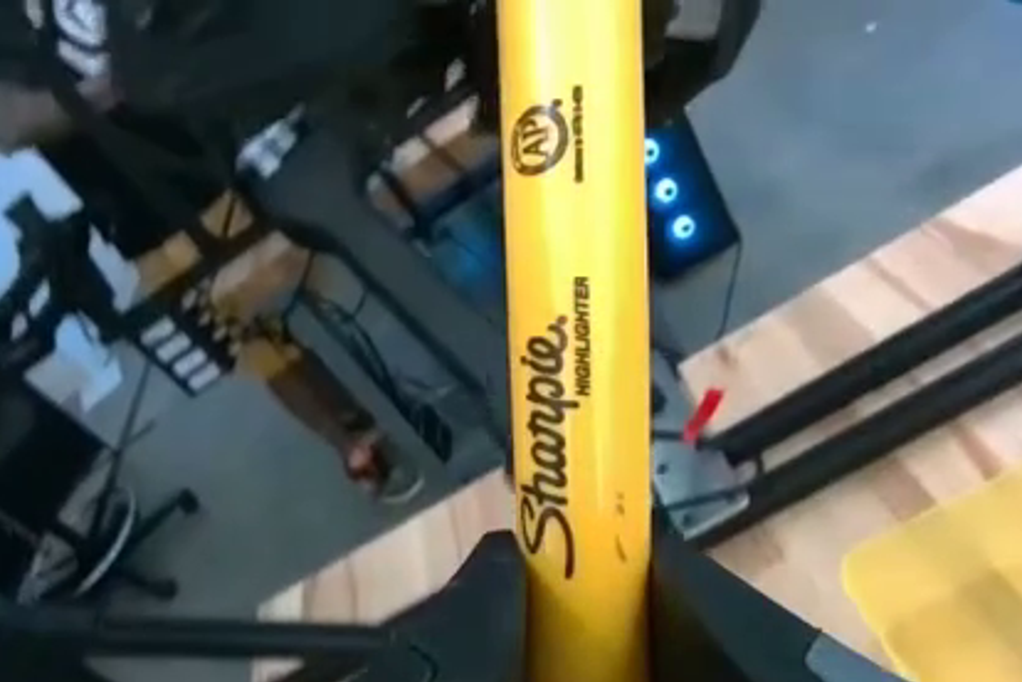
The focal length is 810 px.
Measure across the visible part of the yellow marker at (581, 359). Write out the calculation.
True size ≈ 1.7 cm
Opposite edges: (512, 361), (648, 358)
Size in the image = √((648 - 512)² + (361 - 358)²) = 136 px
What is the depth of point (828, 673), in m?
0.069
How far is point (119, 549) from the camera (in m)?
2.606
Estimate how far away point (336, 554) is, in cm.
214.4
